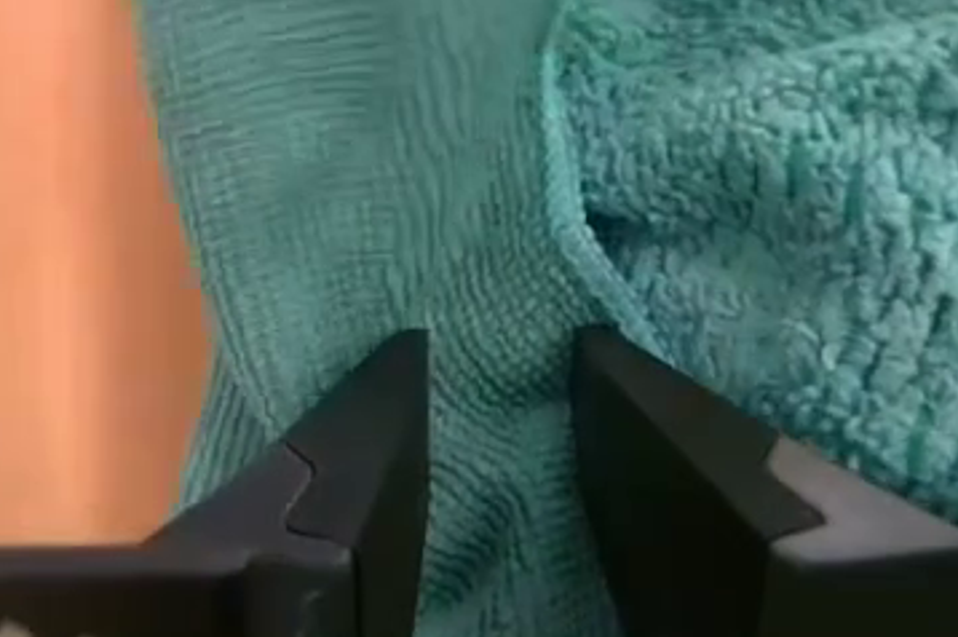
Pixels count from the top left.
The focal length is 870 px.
**Question:** Estimate the sideways and vertical offset of the teal cloth located at (726, 38) from the gripper's line of sight. Report lengths in cm. Format: JSON Count right and up as positive.
**Answer:** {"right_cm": 2.8, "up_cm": 3.9}

**Question:** How far does the hand have to reach forward to get level with the teal cloth located at (726, 38) in cm? Format: JSON
**Answer:** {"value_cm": 1.5}

